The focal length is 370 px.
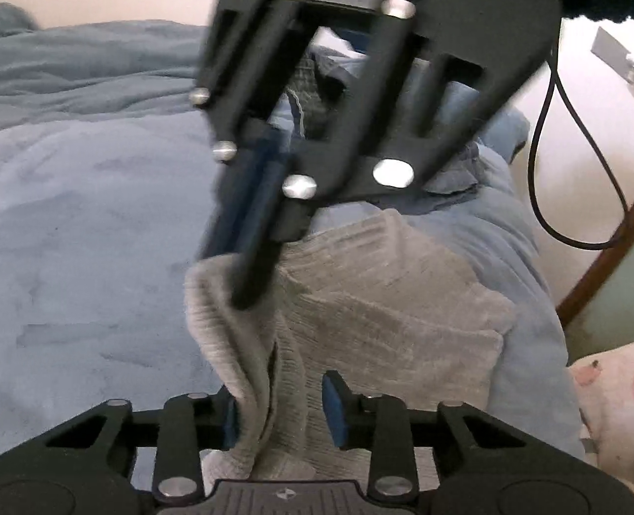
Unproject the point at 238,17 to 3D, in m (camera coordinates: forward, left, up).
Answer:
(0.105, 0.025, 0.084)

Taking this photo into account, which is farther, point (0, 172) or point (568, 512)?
point (0, 172)

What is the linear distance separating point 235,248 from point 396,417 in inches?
2.91

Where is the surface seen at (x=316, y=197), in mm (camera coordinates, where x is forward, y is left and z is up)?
(99, 0, 16)

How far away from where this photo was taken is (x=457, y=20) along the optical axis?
0.236ft

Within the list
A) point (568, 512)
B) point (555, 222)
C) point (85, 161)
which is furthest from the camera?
point (555, 222)

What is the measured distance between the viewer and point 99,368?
0.179 m

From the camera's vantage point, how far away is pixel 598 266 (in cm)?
90.6

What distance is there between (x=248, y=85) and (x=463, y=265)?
255 mm

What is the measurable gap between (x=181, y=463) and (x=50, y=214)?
10.33 inches

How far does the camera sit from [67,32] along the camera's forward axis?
25.71 inches

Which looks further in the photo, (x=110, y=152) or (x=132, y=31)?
(x=132, y=31)

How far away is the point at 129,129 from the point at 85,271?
188mm

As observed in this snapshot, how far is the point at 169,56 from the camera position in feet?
2.254

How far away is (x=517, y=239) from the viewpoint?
0.378 m

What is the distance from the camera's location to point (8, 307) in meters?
0.182

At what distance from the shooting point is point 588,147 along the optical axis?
0.756 m

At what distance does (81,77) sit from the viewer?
2.131 ft

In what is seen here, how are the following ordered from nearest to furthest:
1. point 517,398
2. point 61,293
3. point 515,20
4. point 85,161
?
point 515,20 < point 61,293 < point 517,398 < point 85,161

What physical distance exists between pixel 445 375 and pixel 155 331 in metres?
0.186

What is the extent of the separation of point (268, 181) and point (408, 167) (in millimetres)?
43

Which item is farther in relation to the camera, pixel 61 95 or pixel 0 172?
pixel 61 95

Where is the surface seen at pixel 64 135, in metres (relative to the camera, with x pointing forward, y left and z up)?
(0.299, 0.256, 0.134)
